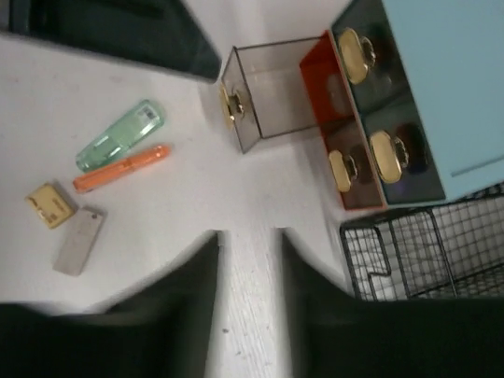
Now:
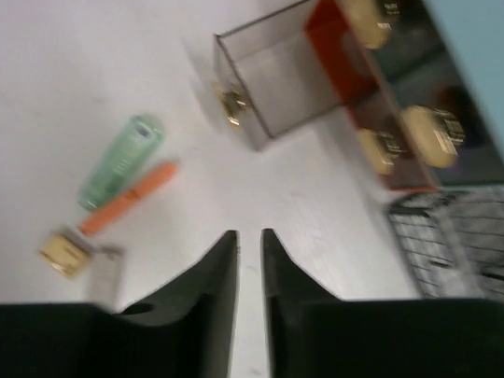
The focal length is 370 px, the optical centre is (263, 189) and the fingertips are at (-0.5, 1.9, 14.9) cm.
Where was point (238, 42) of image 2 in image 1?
[246, 59]
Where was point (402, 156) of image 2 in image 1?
[360, 180]
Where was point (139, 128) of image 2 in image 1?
[147, 109]
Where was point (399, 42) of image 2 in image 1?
[373, 83]
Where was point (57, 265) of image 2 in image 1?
[42, 213]
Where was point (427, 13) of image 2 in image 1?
[397, 64]
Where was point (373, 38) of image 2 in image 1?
[356, 75]
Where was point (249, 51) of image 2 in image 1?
[253, 70]
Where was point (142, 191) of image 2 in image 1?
[136, 164]
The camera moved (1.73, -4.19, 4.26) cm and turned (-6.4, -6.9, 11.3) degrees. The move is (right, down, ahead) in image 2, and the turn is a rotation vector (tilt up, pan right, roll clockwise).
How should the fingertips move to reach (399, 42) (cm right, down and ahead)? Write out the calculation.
Same point in image 1: (373, 83)
Lens distortion: small
Without the rotation = (373, 83) rotated by (6.4, 6.9, -11.3) degrees = (400, 5)
Parallax in y = 5 − 42 = -37 px
Pixels from centre = 5 − 189 = -184 px
Depth = (focal length × move down − pixels from centre × move ahead) ÷ parallax = (370 × (-4.19) − (-184) × 4.26) ÷ (-37) = (-1550.3 − (-783.84)) ÷ (-37) = -766.46 ÷ (-37) = 20.7 cm
Right of the camera = (x − centre x) × depth ÷ focal length = (399 − 263) × 20.7 ÷ 370 = 7.6 cm
Down from the camera = (y − centre y) × depth ÷ focal length = (42 − 189) × 20.7 ÷ 370 = -8.2 cm
Offset = (right, down, depth) − fingertips = (7.6, -8.2, 20.7) − (-0.5, 1.9, 14.9) = (8.1, -10.1, 5.8) cm
Between the fingers? no
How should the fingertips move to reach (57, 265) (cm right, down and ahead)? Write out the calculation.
Same point in image 1: (42, 213)
Lens distortion: small
Without the rotation = (42, 213) rotated by (6.4, 6.9, -11.3) degrees = (104, 207)
Parallax in y = 207 − 265 = -58 px
Pixels from centre = 207 − 189 = 18 px
Depth = (focal length × move down − pixels from centre × move ahead) ÷ parallax = (370 × (-4.19) − 18 × 4.26) ÷ (-58) = (-1550.3 − 76.68) ÷ (-58) = -1626.98 ÷ (-58) = 28.1 cm
Right of the camera ≈ -15.8 cm
Down from the camera ≈ 5.9 cm
Offset = (right, down, depth) − fingertips = (-15.8, 5.9, 28.1) − (-0.5, 1.9, 14.9) = (-15.3, 4.0, 13.2) cm
Between the fingers? no
